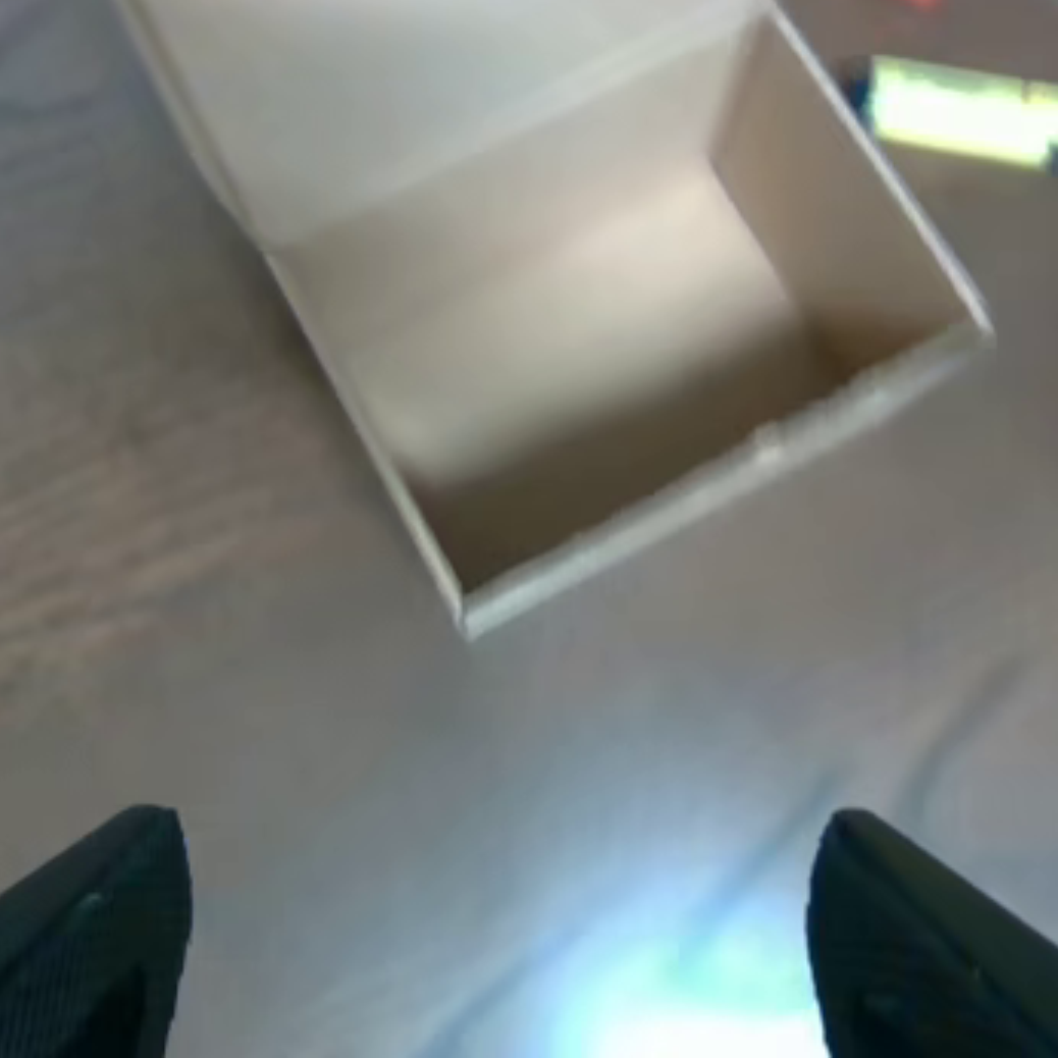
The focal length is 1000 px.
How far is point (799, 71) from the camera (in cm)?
33.5
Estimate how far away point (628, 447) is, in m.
0.408
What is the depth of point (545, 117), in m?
0.332
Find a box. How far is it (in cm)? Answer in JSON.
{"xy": [628, 292], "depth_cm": 42.0}
